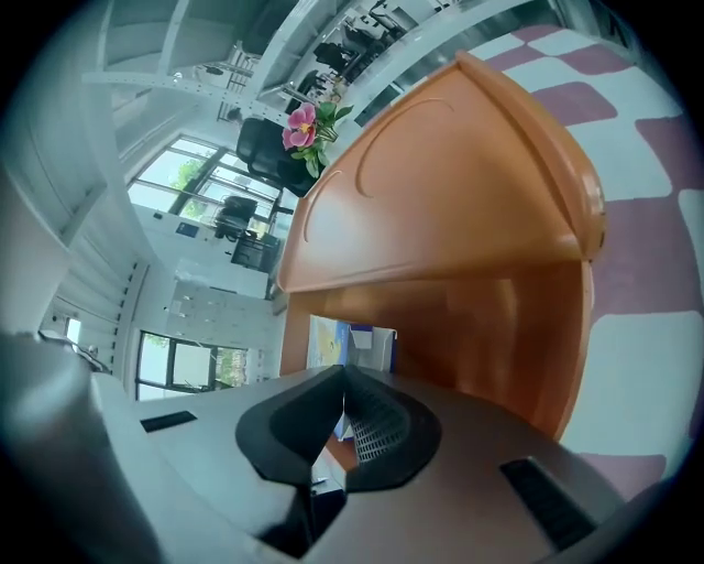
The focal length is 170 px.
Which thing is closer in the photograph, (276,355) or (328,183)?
(328,183)

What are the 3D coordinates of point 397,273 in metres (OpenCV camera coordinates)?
(0.022, -0.004, 0.077)

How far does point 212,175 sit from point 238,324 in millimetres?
4224

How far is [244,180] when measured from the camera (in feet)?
12.930

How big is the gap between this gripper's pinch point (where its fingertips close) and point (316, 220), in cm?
14.6

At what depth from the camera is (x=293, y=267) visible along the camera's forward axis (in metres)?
0.199

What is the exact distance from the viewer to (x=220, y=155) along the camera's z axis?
354.1 centimetres

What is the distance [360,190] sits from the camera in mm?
116

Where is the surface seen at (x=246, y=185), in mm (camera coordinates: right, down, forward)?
(-2999, -2803, 3951)

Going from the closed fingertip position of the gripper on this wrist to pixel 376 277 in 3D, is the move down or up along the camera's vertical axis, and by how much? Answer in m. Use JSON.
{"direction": "up", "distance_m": 0.056}

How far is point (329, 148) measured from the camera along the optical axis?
218 mm

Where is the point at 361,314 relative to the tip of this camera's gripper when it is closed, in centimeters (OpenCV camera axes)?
(1.7, -2.1, 6.0)

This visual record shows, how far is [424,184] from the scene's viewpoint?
0.072m

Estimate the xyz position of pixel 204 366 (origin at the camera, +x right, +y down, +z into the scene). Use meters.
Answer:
(-2.657, 1.507, 2.242)

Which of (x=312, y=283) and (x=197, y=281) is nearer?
(x=312, y=283)

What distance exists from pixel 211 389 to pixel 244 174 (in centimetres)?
548.3

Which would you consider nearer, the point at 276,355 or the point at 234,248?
the point at 276,355

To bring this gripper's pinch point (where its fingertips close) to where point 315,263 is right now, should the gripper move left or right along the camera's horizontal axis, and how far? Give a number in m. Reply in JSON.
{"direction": "left", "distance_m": 0.026}

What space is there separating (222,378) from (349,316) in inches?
145.22

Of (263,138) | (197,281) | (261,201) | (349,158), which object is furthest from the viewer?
(261,201)

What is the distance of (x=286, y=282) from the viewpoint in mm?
199

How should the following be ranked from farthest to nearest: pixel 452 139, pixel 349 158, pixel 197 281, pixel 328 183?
1. pixel 197 281
2. pixel 328 183
3. pixel 349 158
4. pixel 452 139

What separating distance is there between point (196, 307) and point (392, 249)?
3.201 meters

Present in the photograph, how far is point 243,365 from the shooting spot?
264.4cm

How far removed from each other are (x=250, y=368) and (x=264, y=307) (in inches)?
43.99

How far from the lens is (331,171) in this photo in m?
0.170

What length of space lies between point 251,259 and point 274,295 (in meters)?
1.038
